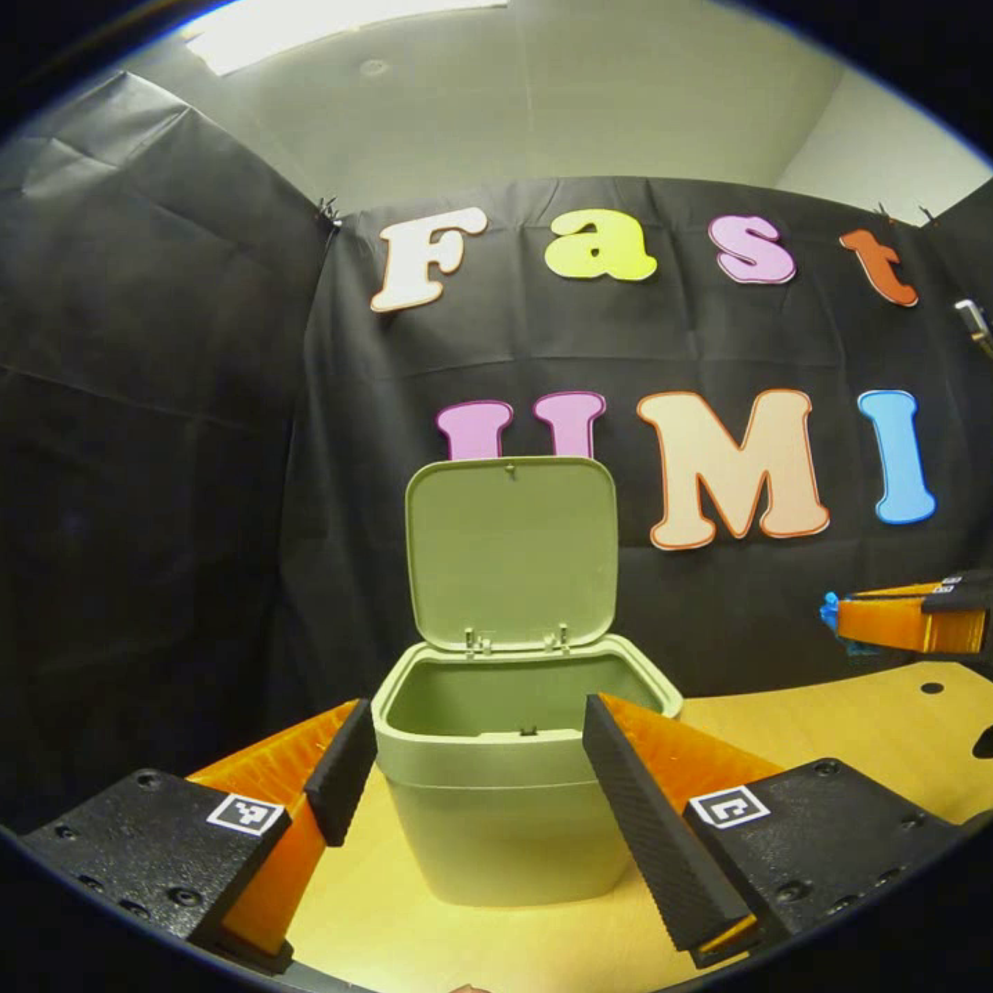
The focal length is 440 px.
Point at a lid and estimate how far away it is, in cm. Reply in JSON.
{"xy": [509, 515], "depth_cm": 38.6}
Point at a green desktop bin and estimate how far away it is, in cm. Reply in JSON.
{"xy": [477, 706], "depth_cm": 40.2}
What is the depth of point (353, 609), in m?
0.91
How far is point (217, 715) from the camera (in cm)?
58.7
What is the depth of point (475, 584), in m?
0.40
